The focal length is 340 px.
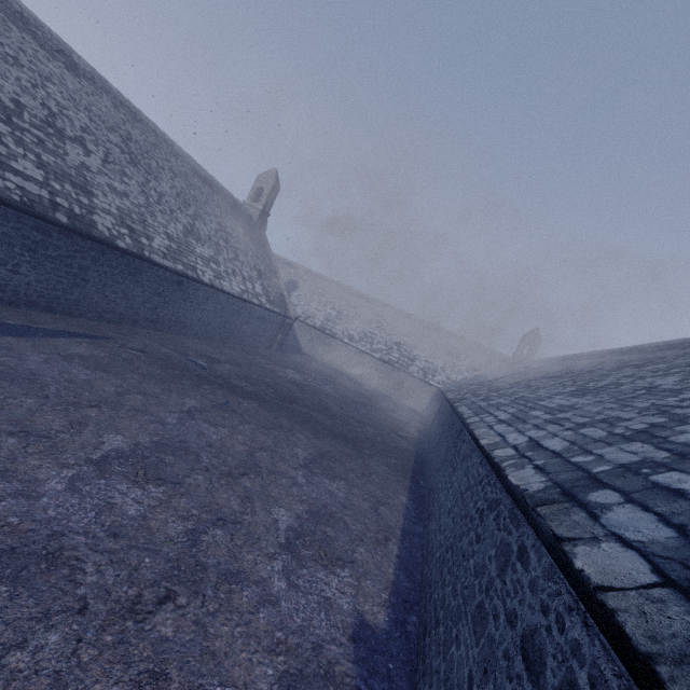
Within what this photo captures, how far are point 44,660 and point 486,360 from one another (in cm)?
3791

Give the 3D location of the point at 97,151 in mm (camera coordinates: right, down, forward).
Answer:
(-9318, -7288, 12992)

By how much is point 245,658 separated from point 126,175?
54.4 ft

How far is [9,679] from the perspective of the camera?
268cm

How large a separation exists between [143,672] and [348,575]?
10.8 ft

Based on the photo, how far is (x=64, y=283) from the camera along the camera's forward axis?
36.7ft

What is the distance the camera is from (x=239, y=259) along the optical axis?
2184 cm

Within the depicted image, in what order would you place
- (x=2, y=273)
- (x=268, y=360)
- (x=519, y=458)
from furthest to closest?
(x=268, y=360) → (x=2, y=273) → (x=519, y=458)

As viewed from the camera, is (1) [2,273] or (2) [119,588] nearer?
(2) [119,588]

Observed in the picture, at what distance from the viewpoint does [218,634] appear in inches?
148

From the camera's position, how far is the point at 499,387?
15.1m

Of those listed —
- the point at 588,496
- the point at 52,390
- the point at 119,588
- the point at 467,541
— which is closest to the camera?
the point at 588,496

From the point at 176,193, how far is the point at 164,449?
15171 millimetres

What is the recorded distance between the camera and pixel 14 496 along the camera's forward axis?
423 centimetres

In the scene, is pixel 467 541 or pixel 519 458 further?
pixel 467 541

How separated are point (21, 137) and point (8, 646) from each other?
510 inches

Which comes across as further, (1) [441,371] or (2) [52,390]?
(1) [441,371]

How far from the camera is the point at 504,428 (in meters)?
6.68

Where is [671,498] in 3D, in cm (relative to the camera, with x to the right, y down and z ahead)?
(245, 115, 259)

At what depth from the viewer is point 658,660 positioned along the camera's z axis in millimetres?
1406

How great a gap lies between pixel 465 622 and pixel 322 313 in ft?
115

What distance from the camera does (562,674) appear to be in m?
2.11

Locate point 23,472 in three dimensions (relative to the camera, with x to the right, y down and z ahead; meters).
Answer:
(-4.32, 1.71, 4.63)
